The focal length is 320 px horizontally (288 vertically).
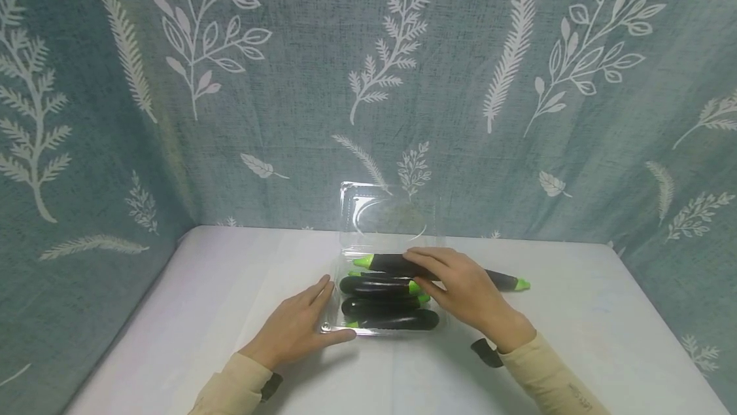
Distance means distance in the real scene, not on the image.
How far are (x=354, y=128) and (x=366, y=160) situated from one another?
0.077 meters

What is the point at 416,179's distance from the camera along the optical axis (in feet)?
2.250

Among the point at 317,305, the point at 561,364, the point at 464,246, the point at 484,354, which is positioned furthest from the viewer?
the point at 464,246

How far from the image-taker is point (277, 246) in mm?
725

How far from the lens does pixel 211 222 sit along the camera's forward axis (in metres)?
0.768

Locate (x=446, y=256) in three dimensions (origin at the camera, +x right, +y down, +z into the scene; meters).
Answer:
(0.113, 0.079, 0.453)

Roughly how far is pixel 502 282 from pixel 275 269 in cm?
47.1

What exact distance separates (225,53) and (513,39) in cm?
47.8

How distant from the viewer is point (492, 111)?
1.906 feet

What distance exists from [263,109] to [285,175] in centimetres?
15.3

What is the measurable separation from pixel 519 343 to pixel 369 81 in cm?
50.9

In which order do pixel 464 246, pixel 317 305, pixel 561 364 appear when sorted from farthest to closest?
pixel 464 246 > pixel 317 305 > pixel 561 364

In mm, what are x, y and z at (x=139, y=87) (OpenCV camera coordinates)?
(-374, -218, 540)

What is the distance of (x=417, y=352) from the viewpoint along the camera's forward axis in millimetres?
525

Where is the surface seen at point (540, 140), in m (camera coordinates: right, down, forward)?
(0.336, -0.146, 0.607)

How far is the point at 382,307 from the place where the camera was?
571 mm

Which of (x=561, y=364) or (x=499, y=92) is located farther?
(x=499, y=92)

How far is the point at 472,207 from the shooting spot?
2.304 feet

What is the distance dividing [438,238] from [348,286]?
0.255 metres

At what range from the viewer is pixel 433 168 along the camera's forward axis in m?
0.667

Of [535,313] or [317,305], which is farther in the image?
[535,313]

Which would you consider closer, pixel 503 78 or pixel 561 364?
pixel 561 364

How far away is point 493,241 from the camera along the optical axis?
2.385ft
